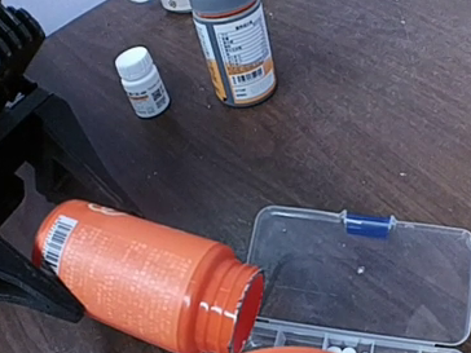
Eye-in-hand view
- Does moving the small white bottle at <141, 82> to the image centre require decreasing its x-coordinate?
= no
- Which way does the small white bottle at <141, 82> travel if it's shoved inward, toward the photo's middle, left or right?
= right
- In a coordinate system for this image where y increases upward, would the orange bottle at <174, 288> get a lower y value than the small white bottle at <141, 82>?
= yes
